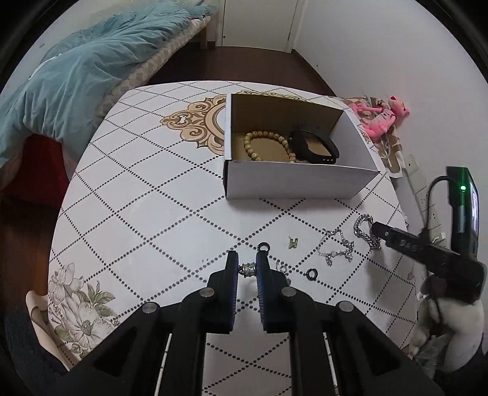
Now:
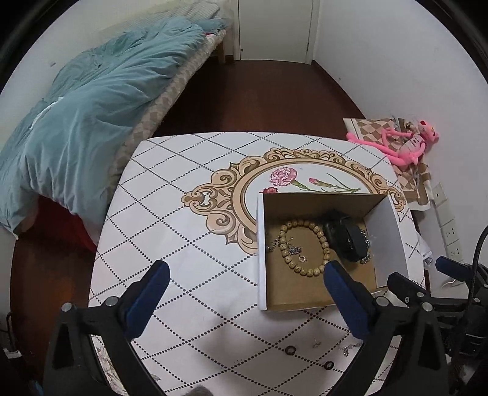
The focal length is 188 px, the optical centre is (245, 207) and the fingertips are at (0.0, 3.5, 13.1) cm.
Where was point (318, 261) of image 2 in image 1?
[283, 162]
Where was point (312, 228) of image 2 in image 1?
[276, 138]
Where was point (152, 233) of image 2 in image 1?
[130, 146]
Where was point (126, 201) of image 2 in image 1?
[109, 129]
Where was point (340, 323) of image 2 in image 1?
[316, 225]
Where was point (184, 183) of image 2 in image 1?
[163, 111]
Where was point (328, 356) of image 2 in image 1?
[309, 261]
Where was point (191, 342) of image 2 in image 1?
[153, 240]
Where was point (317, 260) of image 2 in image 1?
[283, 161]
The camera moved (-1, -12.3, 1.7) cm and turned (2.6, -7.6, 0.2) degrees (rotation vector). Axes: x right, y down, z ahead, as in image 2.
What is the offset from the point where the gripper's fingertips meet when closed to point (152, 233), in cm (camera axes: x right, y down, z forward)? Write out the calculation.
Same point in image 1: (130, 146)
Lens distortion: too large to triangulate
Depth by eye ≈ 25.3 cm
Right of the camera ≈ -13.8 cm
Down from the camera ≈ 3.9 cm
Offset = (right, down, depth) − fingertips = (-13.8, 3.9, 25.3) − (0.0, 3.5, 13.1) = (-13.8, 0.4, 12.2) cm
Between the fingers? no
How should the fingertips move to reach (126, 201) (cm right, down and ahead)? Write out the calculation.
Same point in image 1: (109, 129)
Lens distortion: too large to triangulate
Depth by eye ≈ 27.9 cm
Right of the camera ≈ -20.8 cm
Down from the camera ≈ -0.9 cm
Offset = (right, down, depth) − fingertips = (-20.8, -0.9, 27.9) − (0.0, 3.5, 13.1) = (-20.8, -4.4, 14.8) cm
Between the fingers? no
